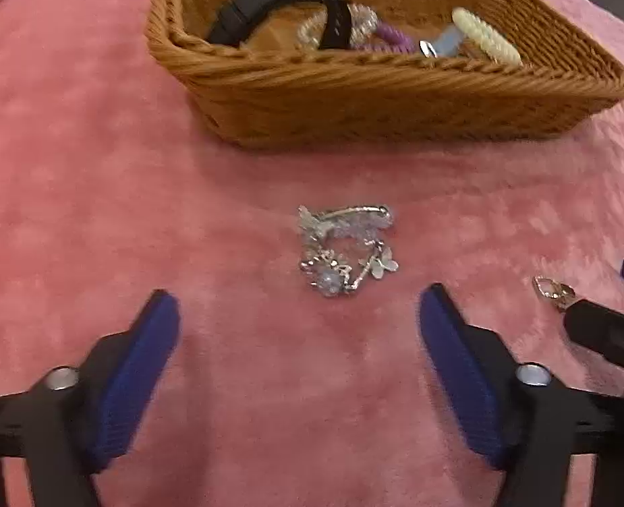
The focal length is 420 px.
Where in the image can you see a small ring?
(553,290)

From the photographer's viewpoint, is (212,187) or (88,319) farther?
(212,187)

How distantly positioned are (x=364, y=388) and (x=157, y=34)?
14.4 centimetres

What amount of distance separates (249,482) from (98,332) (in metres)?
0.069

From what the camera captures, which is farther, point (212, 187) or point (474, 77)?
point (212, 187)

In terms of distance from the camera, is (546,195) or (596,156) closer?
(546,195)

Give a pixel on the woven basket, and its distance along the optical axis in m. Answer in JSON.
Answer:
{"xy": [370, 106], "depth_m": 0.168}

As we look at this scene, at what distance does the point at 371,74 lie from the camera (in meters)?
0.134

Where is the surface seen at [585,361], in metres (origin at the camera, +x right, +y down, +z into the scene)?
(0.115, 0.051, 0.145)

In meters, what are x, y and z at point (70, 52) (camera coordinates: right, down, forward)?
(-0.157, -0.123, 0.211)

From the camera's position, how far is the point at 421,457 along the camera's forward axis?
0.119 metres

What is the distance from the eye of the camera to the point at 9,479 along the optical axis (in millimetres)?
89

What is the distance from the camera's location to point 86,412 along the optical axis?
2.66 inches

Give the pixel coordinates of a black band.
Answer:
(282,9)

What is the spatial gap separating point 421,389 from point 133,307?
10.1 cm

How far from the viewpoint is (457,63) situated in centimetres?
14.9

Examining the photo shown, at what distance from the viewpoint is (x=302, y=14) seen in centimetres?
26.2

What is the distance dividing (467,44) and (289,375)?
230 mm

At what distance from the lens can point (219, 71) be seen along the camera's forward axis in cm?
12.5

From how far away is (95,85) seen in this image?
0.644 ft
